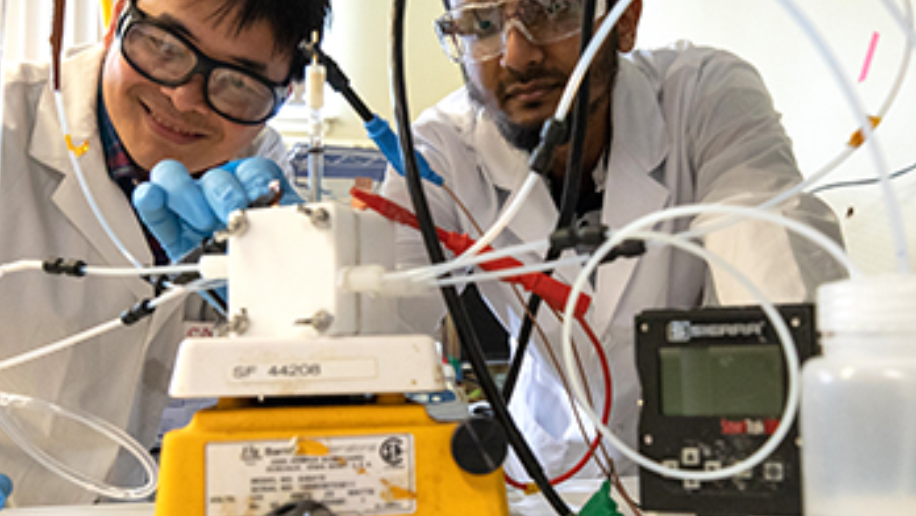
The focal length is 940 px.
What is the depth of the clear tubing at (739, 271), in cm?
57.6
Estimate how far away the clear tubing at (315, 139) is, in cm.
92.0
